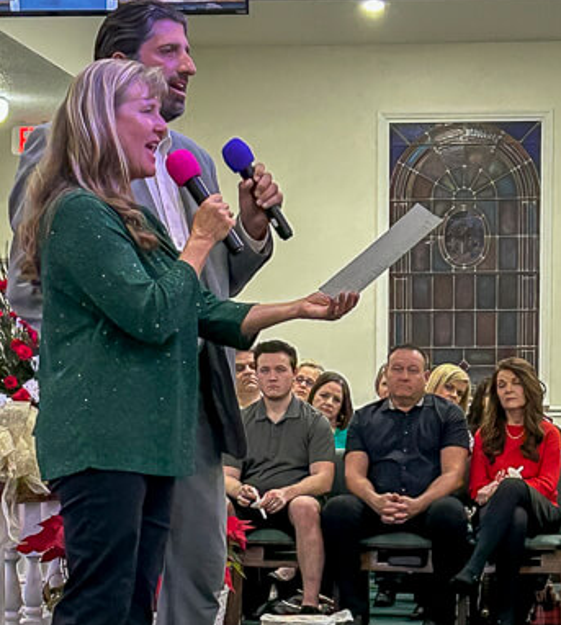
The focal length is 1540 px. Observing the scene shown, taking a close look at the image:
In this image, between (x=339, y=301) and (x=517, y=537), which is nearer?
(x=339, y=301)

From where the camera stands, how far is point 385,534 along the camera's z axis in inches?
243

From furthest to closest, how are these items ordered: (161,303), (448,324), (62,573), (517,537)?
(448,324) → (517,537) → (62,573) → (161,303)

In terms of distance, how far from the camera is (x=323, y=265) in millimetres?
10944

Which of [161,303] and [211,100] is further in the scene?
[211,100]

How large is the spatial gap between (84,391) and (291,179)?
853 cm

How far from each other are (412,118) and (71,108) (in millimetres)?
8399

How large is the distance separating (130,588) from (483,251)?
8.45 metres

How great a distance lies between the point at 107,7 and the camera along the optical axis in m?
6.21

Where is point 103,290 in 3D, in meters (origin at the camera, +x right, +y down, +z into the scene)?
(-0.28, -0.04, 2.46)

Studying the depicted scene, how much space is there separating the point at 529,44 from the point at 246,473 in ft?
17.7

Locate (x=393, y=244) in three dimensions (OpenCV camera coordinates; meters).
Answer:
(0.19, -0.12, 2.64)

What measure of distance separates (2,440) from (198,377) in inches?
60.2

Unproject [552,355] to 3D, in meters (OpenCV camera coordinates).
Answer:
(1.88, 0.30, 10.70)

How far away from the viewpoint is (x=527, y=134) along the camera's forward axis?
10.8m

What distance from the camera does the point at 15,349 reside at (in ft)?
14.7

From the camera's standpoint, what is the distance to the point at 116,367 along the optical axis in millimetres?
2518

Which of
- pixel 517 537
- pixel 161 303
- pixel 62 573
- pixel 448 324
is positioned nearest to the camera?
pixel 161 303

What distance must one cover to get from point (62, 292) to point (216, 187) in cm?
68

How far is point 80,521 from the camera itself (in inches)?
98.3

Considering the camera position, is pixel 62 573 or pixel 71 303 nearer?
pixel 71 303

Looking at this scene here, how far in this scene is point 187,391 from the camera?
2608mm

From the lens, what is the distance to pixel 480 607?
6482mm
